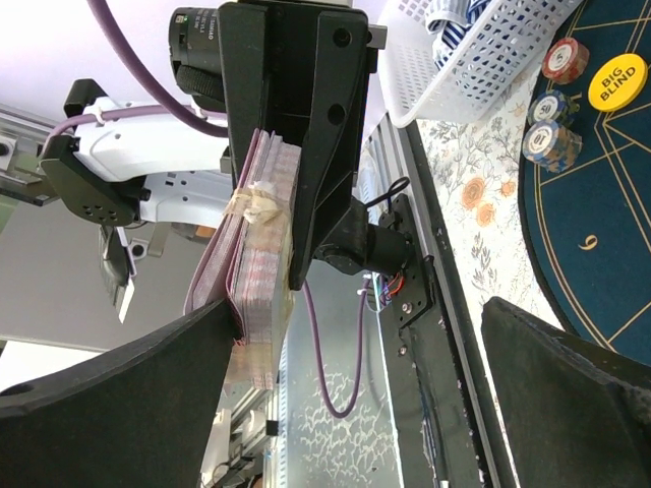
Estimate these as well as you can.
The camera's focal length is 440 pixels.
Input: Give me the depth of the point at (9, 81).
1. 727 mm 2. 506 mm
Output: 1
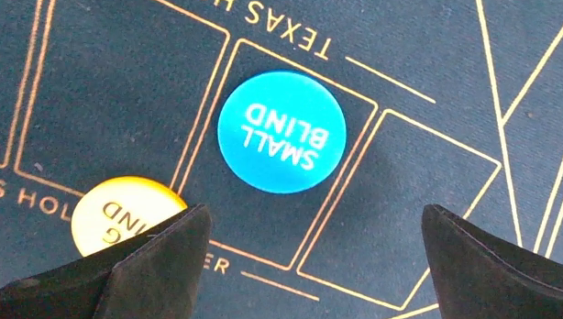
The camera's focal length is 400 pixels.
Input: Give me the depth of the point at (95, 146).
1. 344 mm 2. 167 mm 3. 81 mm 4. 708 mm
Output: 2
